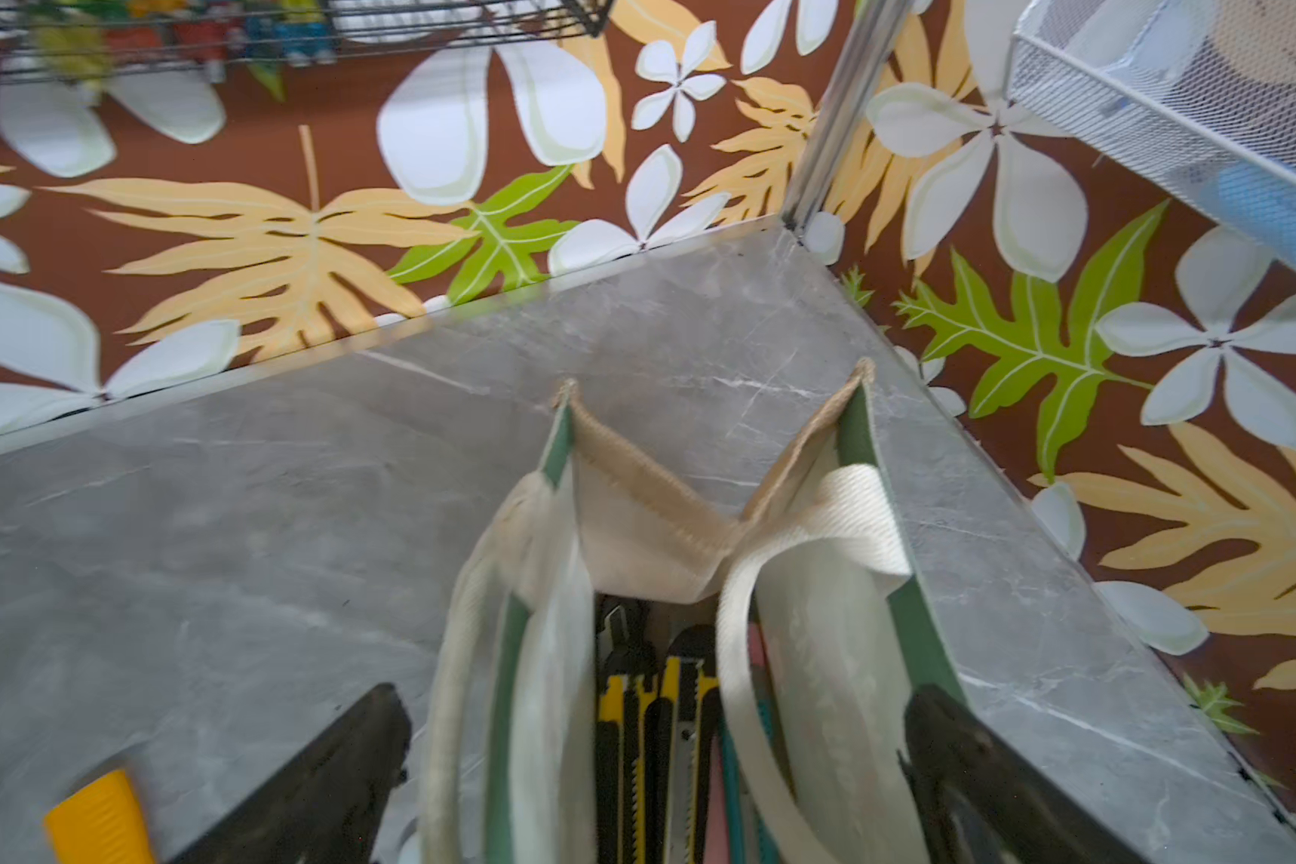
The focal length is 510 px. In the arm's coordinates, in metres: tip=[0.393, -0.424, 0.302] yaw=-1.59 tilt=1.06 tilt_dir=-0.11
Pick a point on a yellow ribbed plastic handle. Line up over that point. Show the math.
Yellow ribbed plastic handle: at (95, 825)
Spot straight below the gripper: (587, 763)
Error right in the image ≈ -0.261 m
Error up in the image ≈ -0.026 m
Image right, in the arm's axes = (cos(yaw), sin(yaw)) = (cos(-1.59), sin(-1.59)) = (-0.019, -1.000)
Image up, in the arm's axes = (-sin(yaw), cos(yaw)) = (1.000, -0.019)
Move = error right * image right + error up * image up = -0.261 * (-0.019, -1.000) + (-0.026) * (1.000, -0.019) = (-0.021, 0.261) m
Target = tip + move = (0.393, -0.424) + (-0.021, 0.261) = (0.372, -0.163) m
Distance to move = sqrt((-0.021)^2 + 0.261^2) = 0.262 m
Lined up before moving (within 0.02 m)? 0.262 >= 0.02, so no
